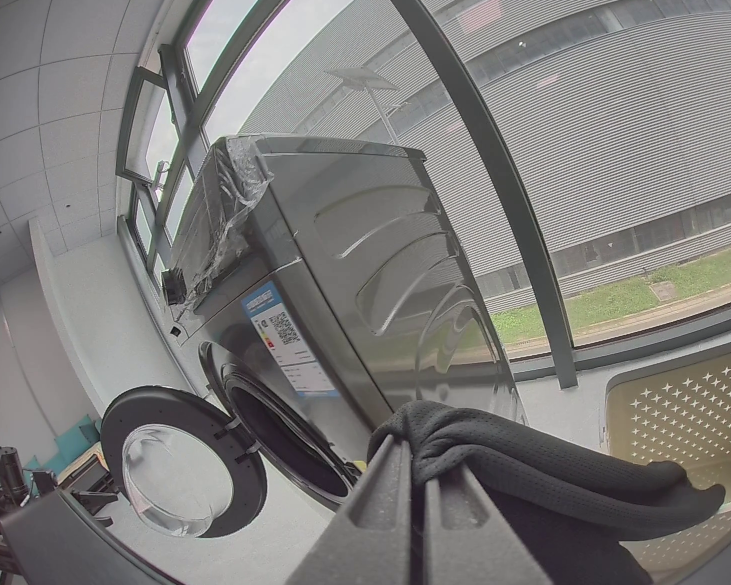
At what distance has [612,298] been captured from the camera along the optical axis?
24.78 inches

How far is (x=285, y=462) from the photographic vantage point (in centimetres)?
52.7

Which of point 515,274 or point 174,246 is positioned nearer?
point 174,246

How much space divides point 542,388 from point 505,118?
0.94m

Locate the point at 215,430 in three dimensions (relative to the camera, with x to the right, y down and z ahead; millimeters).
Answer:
(-352, 309, 521)

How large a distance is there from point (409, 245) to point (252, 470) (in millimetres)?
627

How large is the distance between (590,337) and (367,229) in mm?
943

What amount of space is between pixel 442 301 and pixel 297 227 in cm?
23.3

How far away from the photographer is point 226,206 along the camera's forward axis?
7.29 inches

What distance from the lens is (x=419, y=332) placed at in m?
0.30

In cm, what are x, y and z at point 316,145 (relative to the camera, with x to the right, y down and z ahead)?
(-5.6, -15.4, 25.4)

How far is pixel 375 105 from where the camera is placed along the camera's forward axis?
810 millimetres

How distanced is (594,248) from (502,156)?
1.410 ft

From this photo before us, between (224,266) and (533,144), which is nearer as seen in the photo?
(224,266)

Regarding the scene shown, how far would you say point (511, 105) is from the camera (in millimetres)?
598

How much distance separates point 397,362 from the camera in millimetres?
259

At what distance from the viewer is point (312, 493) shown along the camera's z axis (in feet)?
1.73

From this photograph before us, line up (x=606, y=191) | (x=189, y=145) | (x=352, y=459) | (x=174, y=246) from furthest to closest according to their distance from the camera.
(x=189, y=145)
(x=606, y=191)
(x=174, y=246)
(x=352, y=459)

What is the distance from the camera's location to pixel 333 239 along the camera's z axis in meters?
0.24

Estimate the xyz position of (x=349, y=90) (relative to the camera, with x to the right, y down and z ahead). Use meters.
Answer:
(-0.088, -0.766, 0.842)

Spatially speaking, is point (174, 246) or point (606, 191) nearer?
point (174, 246)

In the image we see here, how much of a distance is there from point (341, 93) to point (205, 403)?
1104 mm

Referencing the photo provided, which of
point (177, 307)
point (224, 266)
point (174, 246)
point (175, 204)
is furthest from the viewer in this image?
point (175, 204)
